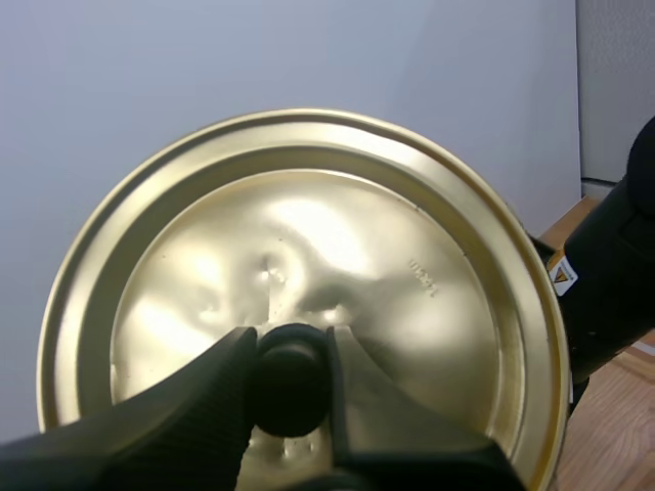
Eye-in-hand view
Looking at this photo, what's the depth of the surface at (200, 266)? Reply in plain English.
Answer: Depth: 14.2 centimetres.
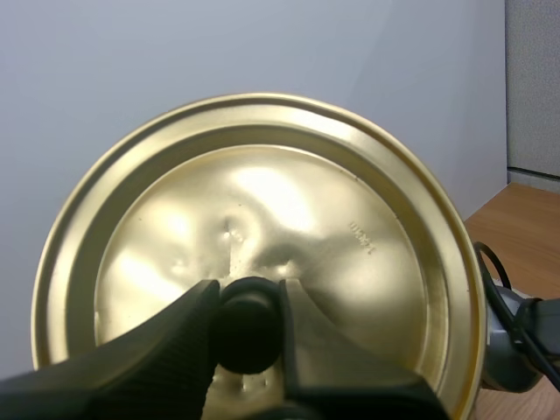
Looking at this photo, what's the depth of the surface at (84, 217)? Reply in plain English.
Answer: Depth: 13.7 centimetres.
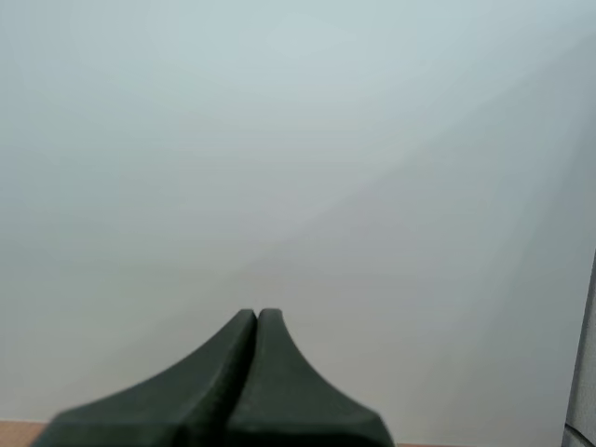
Looking at this photo, what's the depth of the surface at (125, 211)? Reply in plain English.
Answer: Depth: 49.0 centimetres.
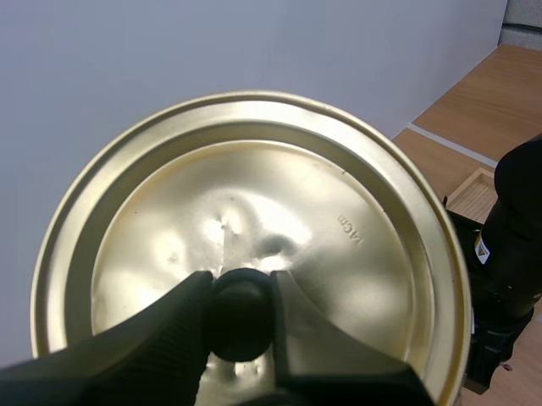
Looking at this photo, what's the depth of the surface at (393, 105)? Reply in plain English.
Answer: Depth: 53.2 centimetres.
